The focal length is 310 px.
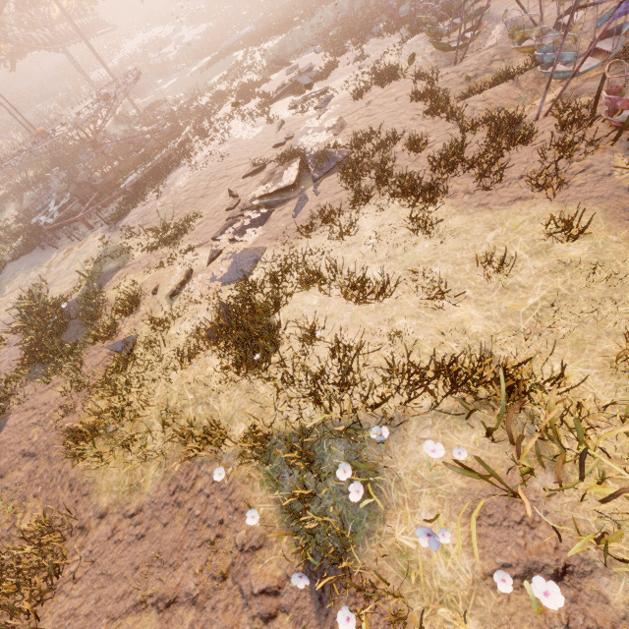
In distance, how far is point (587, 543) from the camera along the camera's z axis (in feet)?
10.3

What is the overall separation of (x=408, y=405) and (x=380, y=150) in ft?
28.5

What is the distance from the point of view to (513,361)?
4.57m

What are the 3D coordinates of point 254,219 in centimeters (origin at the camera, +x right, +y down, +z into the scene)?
(-208, -326, 1082)

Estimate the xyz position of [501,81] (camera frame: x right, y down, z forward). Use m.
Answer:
(6.30, -7.85, 10.58)

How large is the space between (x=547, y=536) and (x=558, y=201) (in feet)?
18.1

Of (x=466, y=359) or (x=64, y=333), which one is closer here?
(x=466, y=359)

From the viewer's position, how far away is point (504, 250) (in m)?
6.24

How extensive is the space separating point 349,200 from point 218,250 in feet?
15.1

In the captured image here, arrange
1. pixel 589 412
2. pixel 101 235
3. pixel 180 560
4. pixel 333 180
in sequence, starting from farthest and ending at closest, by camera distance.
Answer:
pixel 101 235 → pixel 333 180 → pixel 180 560 → pixel 589 412

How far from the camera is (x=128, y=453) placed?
20.7ft

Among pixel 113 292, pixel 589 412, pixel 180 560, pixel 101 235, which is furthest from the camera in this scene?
pixel 101 235

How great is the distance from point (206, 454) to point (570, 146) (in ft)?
31.9

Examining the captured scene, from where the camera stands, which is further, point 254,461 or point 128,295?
point 128,295

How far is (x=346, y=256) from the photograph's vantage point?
800 cm

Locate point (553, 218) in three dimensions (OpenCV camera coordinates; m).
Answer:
(4.51, -1.81, 5.93)

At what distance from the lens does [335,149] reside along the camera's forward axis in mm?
11242

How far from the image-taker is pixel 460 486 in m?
3.79

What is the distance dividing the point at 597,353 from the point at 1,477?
12.8 m

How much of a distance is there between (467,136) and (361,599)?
10.3m

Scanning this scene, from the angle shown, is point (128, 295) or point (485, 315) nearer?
point (485, 315)

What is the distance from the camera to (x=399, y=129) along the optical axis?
1080cm

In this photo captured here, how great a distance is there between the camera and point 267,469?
4543 mm
